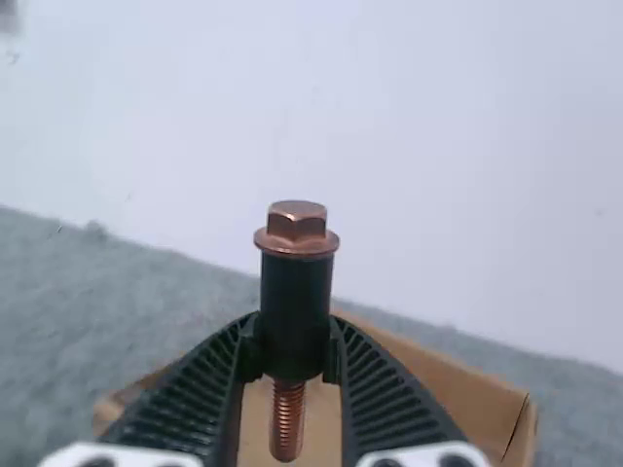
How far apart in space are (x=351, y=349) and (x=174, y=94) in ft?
1.308

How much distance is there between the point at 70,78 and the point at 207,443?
0.501 meters

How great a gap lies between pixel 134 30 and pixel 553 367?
497 millimetres

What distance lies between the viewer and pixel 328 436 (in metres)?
0.240

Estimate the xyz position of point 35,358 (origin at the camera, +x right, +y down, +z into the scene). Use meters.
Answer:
(-0.178, 0.078, 0.274)

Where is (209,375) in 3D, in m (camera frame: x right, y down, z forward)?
(-0.024, 0.031, 0.096)

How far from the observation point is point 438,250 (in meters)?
0.401

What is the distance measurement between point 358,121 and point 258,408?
0.837 ft

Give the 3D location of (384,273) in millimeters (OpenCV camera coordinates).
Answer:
(61, 38, 422)

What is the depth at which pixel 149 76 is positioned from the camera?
0.440m

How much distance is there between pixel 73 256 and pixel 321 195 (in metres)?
0.253

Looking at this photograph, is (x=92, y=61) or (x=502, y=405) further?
(x=92, y=61)

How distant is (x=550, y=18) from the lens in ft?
1.091

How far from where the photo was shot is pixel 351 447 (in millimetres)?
78

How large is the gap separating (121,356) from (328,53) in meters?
0.293

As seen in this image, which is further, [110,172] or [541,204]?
[110,172]

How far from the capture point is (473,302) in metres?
0.405

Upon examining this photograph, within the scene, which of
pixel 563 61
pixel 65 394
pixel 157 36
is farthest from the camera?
pixel 157 36

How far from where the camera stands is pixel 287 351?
0.381 ft

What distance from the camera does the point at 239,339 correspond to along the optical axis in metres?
0.109

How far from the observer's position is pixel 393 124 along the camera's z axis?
38.5 cm

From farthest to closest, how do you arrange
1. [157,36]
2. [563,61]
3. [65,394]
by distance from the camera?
[157,36] > [563,61] > [65,394]
